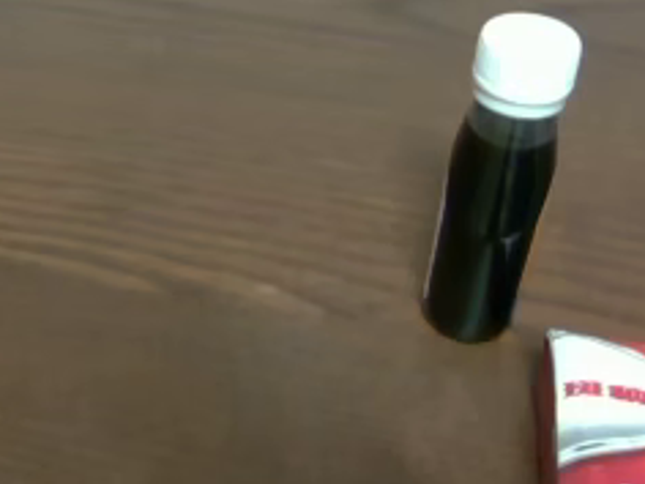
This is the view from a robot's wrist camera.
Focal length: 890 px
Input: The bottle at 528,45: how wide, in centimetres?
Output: approximately 3.1 centimetres
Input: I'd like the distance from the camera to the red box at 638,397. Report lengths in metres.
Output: approximately 0.257 metres
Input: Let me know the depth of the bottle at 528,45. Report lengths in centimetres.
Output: approximately 25.3 centimetres
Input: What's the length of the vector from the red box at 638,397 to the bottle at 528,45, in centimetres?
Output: approximately 10.7 centimetres
